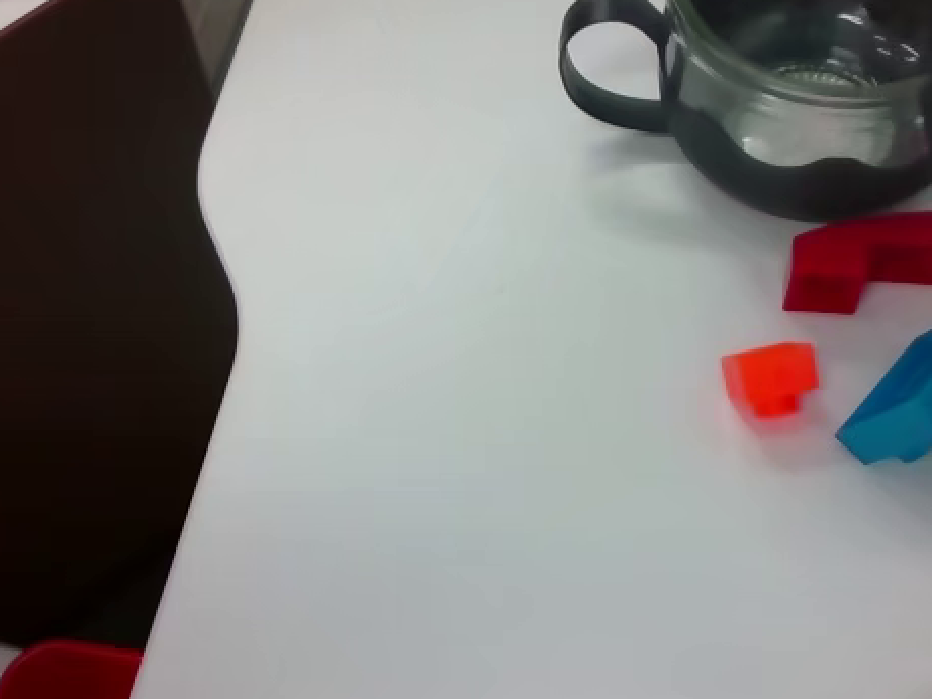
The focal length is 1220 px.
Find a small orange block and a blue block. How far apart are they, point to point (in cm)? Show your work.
Small orange block: pixel (771, 378), depth ≈ 25.1 cm
Blue block: pixel (928, 386), depth ≈ 23.2 cm
Gap across the image ≈ 2.6 cm
Depth gap = 25.1 - 23.2 = 1.9 cm
Straight-line distance = sqrt(gap across the image^2 + depth gap^2) = sqrt(2.6^2 + 1.9^2) = 3.2 cm
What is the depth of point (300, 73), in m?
0.323
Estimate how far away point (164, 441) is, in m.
0.893
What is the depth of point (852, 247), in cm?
26.2
